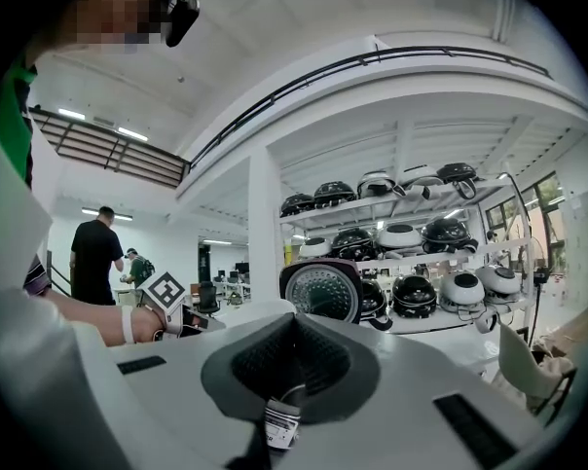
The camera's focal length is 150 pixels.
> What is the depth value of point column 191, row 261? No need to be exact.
3.9 m
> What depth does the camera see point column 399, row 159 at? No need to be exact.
1.7 m
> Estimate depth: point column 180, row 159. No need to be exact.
2.9 m
